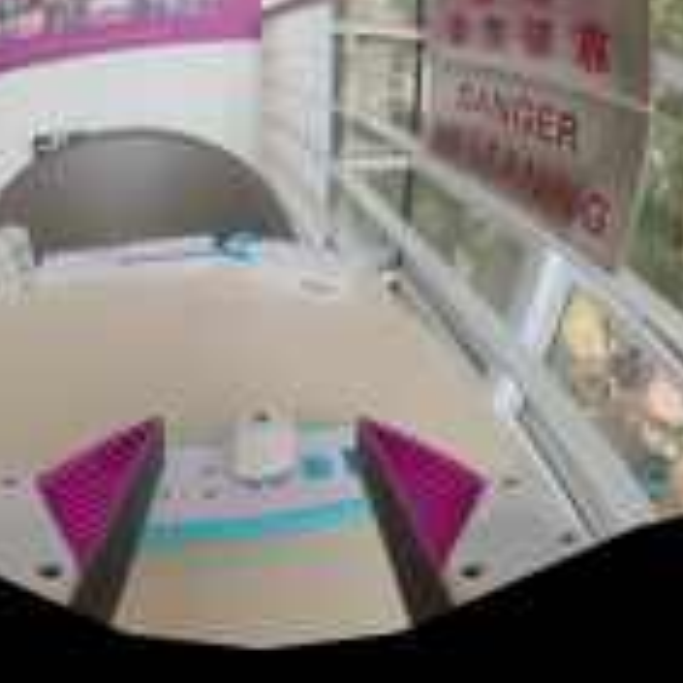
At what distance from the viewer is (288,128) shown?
1.51 meters

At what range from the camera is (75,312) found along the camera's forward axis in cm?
38.2

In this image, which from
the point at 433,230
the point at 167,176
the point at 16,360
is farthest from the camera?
the point at 433,230

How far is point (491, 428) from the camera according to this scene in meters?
0.33

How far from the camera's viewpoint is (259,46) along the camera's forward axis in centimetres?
174.1

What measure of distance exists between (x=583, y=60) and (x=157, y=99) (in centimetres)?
212.0

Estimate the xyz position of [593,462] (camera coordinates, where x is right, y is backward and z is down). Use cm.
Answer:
(27.6, -37.9, 14.2)

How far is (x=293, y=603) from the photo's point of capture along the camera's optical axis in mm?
207

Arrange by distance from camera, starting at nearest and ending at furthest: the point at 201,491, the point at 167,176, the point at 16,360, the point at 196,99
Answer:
1. the point at 201,491
2. the point at 16,360
3. the point at 167,176
4. the point at 196,99

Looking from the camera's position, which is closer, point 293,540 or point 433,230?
point 293,540

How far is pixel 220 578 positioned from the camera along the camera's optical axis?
212 mm

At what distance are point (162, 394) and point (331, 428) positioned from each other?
141mm

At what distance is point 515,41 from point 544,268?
1.15m

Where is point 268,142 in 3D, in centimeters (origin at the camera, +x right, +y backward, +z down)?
(-34.0, -191.5, -97.8)

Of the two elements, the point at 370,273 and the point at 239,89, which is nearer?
the point at 370,273

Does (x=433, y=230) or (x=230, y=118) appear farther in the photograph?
(x=433, y=230)

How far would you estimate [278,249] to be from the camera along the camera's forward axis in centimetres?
48.4

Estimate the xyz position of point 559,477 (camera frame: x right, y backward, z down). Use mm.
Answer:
(1002, -1646, 647)

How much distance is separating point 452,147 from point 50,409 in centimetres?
58.5

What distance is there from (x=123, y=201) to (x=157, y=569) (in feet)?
3.23

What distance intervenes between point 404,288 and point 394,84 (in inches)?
51.97

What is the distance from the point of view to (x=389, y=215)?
2.831 ft

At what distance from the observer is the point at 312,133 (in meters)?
2.08
